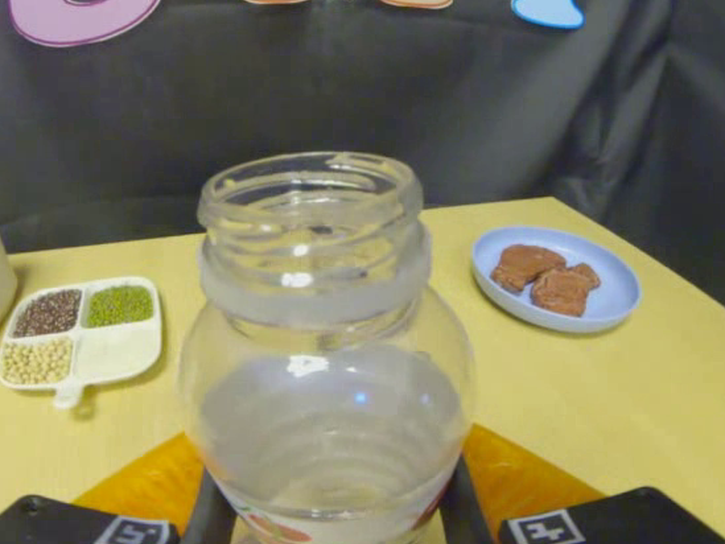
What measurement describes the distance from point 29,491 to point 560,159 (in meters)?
0.94

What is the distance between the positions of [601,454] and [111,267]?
1.710ft

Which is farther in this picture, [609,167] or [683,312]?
[609,167]

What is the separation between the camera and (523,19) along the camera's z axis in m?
0.59

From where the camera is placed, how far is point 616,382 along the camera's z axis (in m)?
0.32

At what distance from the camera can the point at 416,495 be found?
87 mm

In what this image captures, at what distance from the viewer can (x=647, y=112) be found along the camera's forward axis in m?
0.74

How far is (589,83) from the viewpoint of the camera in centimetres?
68.5

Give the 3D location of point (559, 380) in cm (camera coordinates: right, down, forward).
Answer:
(16.2, 10.4, 32.1)

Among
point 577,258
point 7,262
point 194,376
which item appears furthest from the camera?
point 577,258

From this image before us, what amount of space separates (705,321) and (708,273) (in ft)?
1.77

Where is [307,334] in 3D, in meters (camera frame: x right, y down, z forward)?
(-0.010, 0.013, 0.077)

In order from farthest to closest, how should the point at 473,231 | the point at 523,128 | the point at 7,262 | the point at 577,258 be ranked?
1. the point at 523,128
2. the point at 473,231
3. the point at 577,258
4. the point at 7,262

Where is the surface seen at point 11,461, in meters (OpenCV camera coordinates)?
(-0.249, 0.163, 0.203)

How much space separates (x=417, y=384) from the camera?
3.35 inches

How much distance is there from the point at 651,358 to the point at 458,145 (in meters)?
0.50

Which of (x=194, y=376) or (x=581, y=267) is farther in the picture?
(x=581, y=267)

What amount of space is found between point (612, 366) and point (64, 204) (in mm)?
760

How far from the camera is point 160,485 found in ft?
0.30

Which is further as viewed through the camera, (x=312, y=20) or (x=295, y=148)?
(x=295, y=148)

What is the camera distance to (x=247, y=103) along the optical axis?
22.20 inches

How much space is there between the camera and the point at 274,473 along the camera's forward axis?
3.20 inches

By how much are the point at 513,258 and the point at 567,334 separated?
0.13 meters
